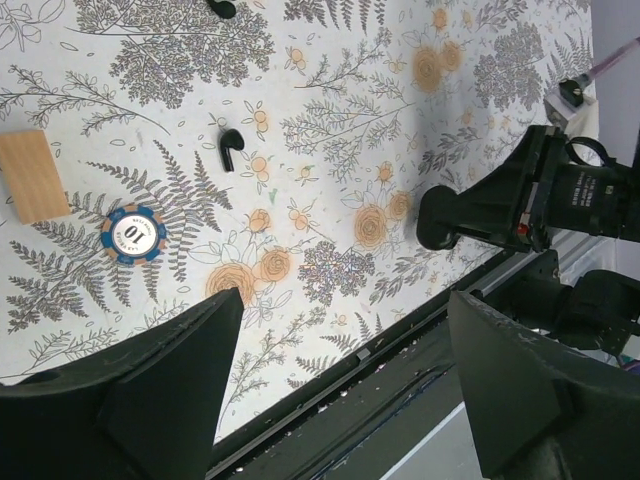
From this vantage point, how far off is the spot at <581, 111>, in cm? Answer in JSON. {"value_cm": 37.0}
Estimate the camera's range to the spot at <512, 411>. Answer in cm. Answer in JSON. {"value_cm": 8.9}
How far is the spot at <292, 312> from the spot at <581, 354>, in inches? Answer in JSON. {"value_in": 11.8}
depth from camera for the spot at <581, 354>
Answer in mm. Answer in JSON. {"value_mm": 87}
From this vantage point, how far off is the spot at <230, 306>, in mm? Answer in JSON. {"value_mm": 138}
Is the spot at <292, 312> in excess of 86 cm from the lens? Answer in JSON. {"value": false}
